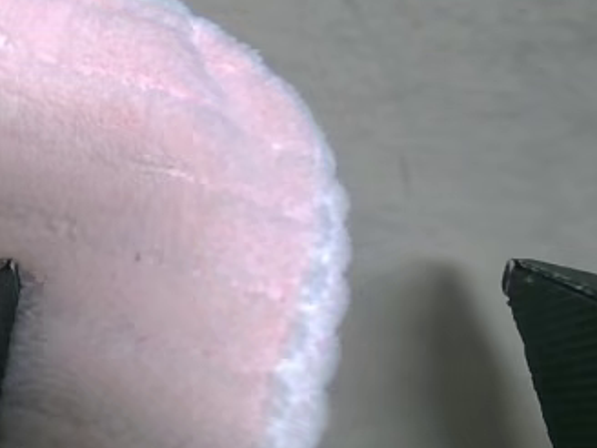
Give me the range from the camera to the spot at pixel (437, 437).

The spot at pixel (437, 437) sits about 10.5 cm away.

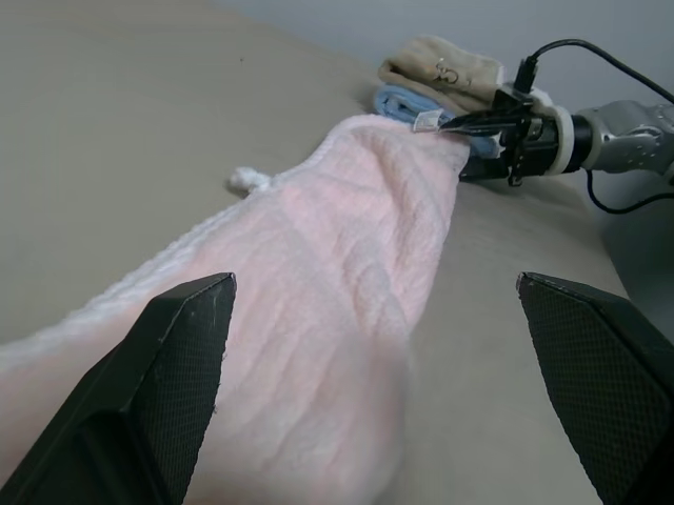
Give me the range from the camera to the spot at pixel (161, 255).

The spot at pixel (161, 255) sits about 17.5 cm away.

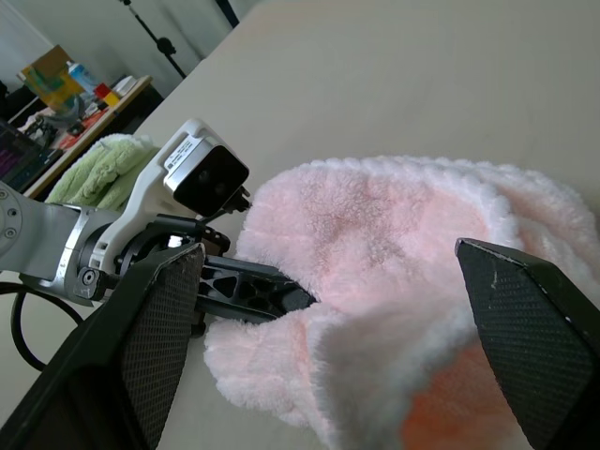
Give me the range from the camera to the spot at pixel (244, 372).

The spot at pixel (244, 372) sits about 13.8 cm away.

